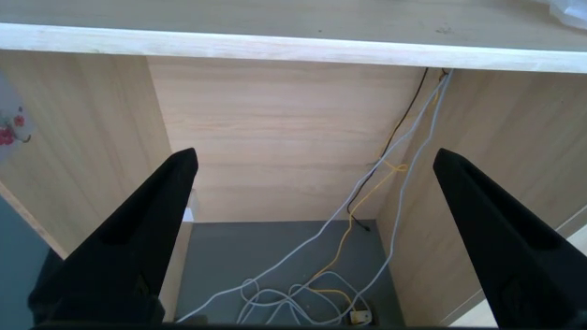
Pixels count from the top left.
[request] The spot at pixel <295, 288> further away than the spot at pixel <572, 105>? Answer yes or no.
[reply] yes
[request] The spot at pixel <82, 228> vs the spot at pixel <537, 156>: is the first one nearer the camera? Answer yes or no.
[reply] yes
[request] Which sits closer to the camera, the spot at pixel <41, 81> or the spot at pixel <562, 22>, in this frame? Answer in a sentence.
[reply] The spot at pixel <562, 22> sits closer.
[request] Depth of the spot at pixel <300, 14> from the viewer? Answer in a sentence.
[reply] I'd say 259 millimetres.
[request] What's the straight distance from the spot at pixel <41, 81> over to the spot at pixel <295, 288>? Tell me briefly.
[reply] Approximately 902 millimetres.
